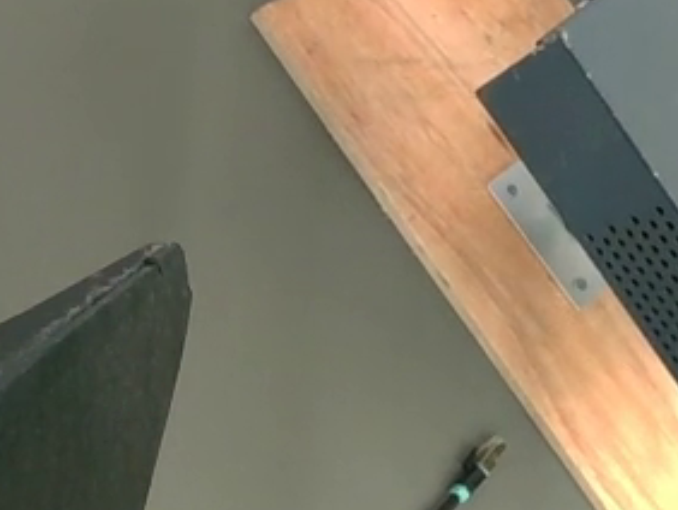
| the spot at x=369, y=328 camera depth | 56 cm |
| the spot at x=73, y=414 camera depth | 11 cm |
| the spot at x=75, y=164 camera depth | 53 cm |
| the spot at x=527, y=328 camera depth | 58 cm |
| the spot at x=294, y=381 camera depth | 53 cm |
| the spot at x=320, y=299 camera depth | 55 cm |
